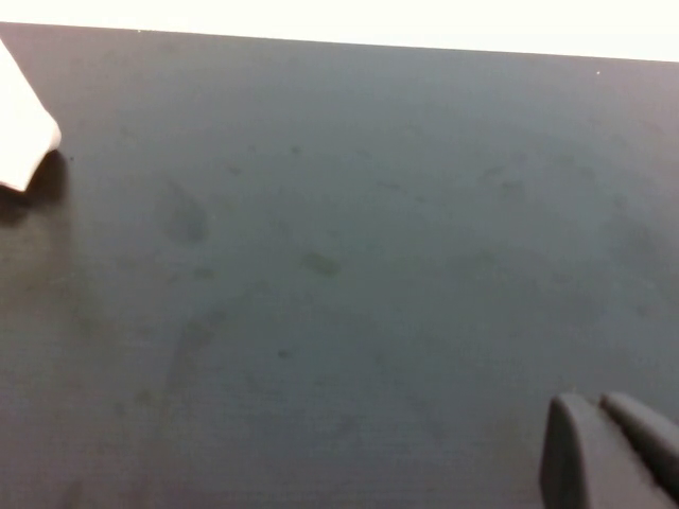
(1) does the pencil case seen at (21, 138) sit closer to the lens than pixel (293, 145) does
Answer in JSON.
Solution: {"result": true}
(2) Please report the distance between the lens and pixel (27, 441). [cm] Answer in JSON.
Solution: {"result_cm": 24.3}
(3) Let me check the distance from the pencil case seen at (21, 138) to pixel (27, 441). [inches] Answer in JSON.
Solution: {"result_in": 6.7}
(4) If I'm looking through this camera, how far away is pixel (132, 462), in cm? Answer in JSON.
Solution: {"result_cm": 24.3}
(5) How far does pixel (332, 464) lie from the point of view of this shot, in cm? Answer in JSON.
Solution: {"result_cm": 25.4}
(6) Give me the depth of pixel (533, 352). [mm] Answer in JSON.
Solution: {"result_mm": 311}
